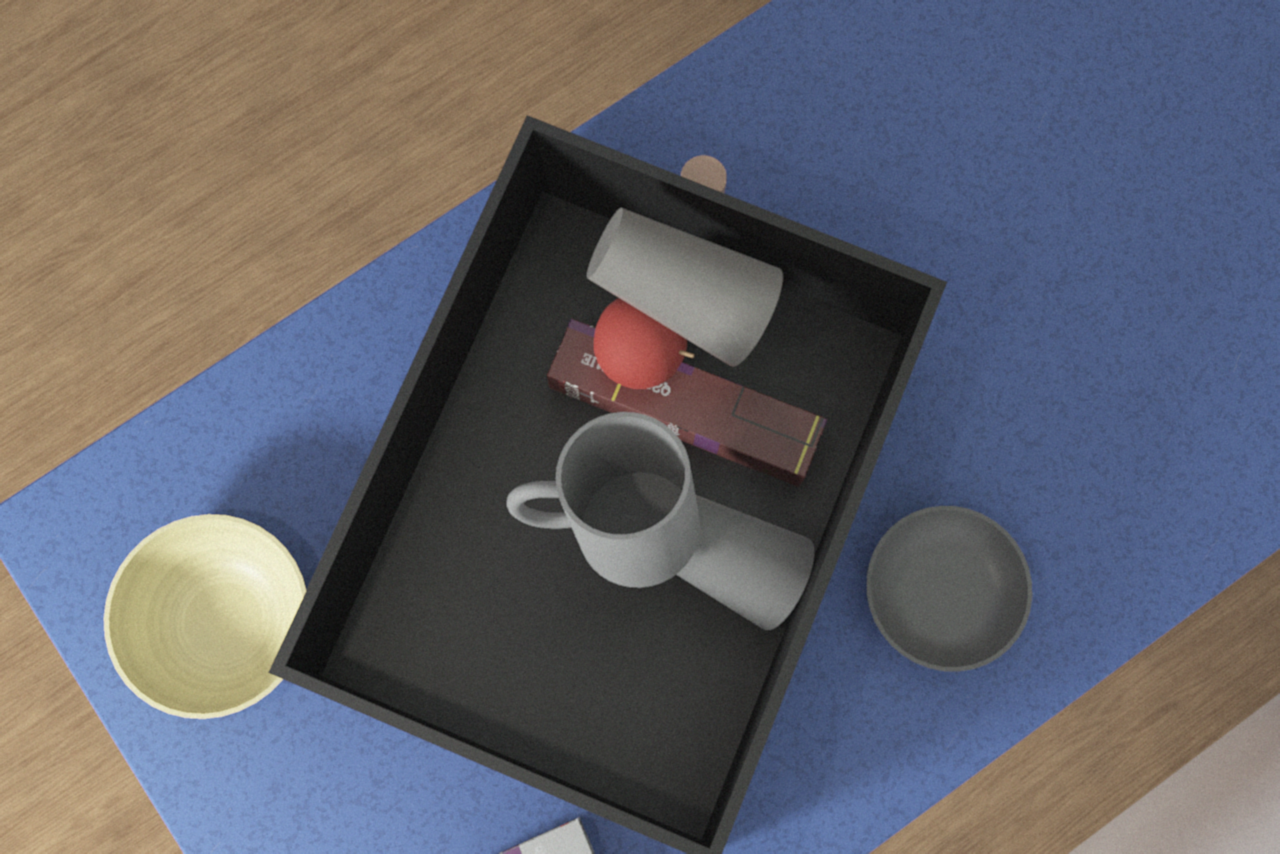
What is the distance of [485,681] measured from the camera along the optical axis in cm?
108.4

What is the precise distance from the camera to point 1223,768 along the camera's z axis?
1.631 m

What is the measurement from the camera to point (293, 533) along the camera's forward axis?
1107 mm

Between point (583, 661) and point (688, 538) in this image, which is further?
point (583, 661)

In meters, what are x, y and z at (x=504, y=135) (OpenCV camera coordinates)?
(-0.165, -0.355, 1.907)

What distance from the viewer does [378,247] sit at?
1876 millimetres

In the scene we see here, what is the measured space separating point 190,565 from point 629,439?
34.1 cm

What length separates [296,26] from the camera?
1935mm

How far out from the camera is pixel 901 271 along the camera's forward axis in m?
1.025

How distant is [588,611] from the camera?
109.4 centimetres

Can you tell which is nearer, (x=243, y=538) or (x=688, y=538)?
(x=688, y=538)

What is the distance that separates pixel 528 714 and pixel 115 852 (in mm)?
865

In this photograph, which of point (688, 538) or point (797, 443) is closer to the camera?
point (688, 538)

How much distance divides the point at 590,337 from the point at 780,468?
161mm

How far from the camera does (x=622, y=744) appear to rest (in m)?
1.075

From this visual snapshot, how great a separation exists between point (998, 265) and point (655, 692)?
1.313 feet

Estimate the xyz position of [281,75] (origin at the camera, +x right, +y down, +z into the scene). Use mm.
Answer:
(-440, -431, 1921)
